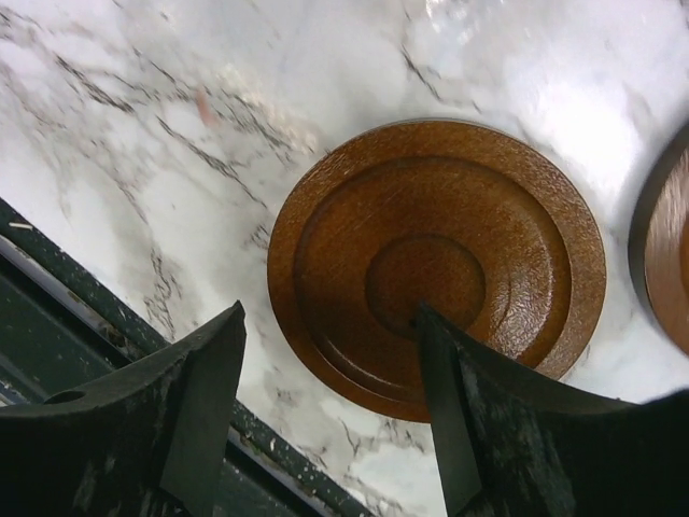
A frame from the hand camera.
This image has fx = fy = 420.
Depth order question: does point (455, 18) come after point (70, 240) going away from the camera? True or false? false
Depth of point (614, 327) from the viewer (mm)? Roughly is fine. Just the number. 144
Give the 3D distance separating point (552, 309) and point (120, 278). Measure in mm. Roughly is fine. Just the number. 168
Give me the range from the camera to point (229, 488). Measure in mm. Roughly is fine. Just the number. 212
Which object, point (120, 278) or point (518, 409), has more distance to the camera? point (120, 278)
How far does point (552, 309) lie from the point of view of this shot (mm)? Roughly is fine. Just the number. 141
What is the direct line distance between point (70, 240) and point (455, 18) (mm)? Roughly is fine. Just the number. 167
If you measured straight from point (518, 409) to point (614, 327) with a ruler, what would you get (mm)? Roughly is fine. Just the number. 106
